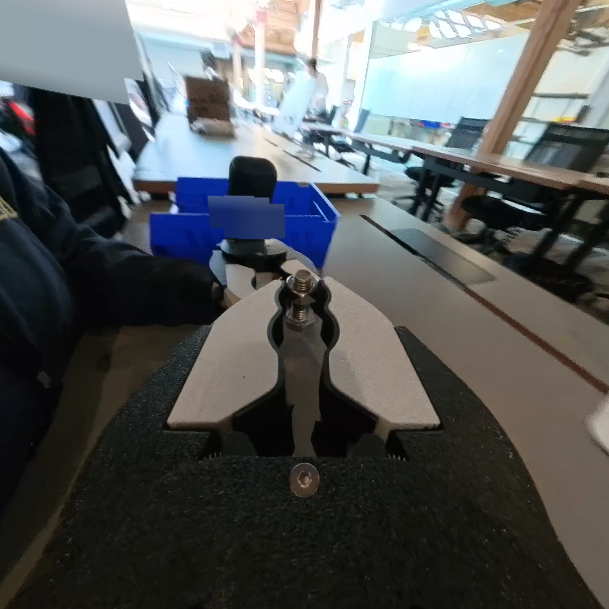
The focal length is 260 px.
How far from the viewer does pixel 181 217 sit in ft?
1.192

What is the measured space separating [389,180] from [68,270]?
5.163 meters

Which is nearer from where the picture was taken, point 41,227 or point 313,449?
point 313,449

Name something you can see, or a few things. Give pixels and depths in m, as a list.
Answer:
- steel bolt (300, 284): 0.122 m
- hex nut (298, 321): 0.137 m

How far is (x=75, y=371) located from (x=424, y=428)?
334 mm

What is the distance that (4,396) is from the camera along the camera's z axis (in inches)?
6.69

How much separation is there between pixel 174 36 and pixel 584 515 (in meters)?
7.207

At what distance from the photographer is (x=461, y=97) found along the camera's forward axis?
385.2 centimetres

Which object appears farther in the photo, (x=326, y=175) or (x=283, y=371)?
(x=326, y=175)

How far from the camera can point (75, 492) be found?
0.051 meters

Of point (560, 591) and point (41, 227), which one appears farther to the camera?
point (41, 227)

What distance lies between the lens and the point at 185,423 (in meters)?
0.062

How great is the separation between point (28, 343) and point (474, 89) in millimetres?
5365

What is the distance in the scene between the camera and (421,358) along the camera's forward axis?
0.080 meters

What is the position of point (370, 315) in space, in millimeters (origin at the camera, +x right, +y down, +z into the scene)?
(26, 4, 99)

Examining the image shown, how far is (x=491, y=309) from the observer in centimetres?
42.4

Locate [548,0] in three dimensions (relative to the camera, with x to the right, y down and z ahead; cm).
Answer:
(175.5, -218.9, 184.0)

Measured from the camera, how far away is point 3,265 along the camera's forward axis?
7.53 inches
